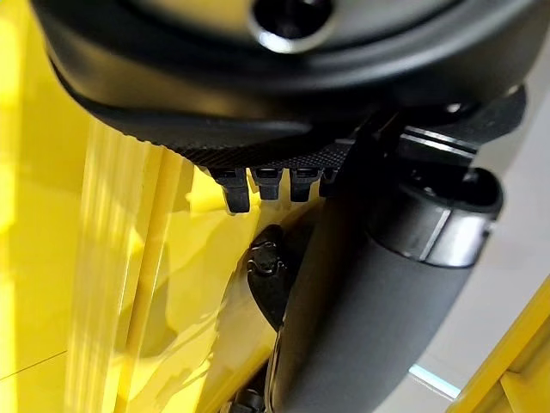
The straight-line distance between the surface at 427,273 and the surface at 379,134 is 4 cm.
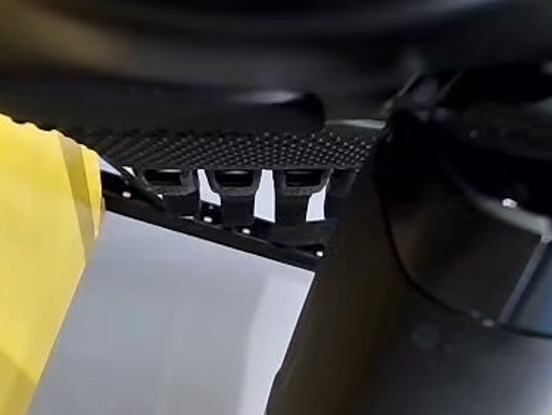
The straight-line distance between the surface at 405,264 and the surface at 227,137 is 4 cm.
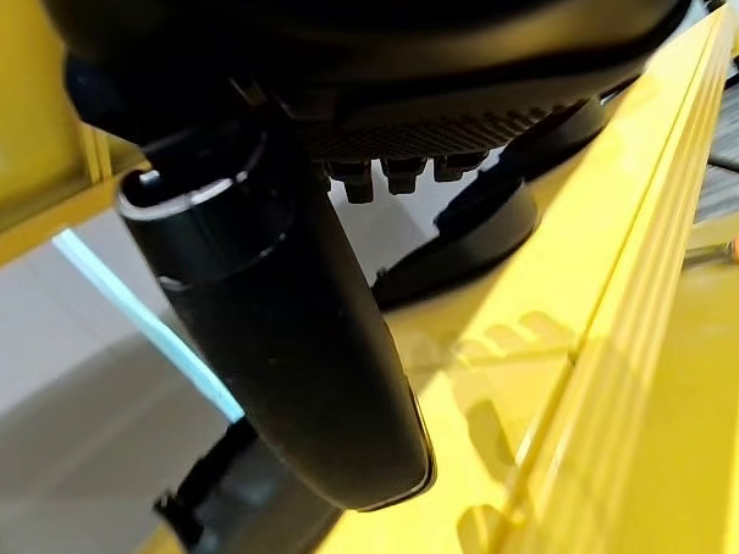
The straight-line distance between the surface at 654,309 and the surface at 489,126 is 23 cm.
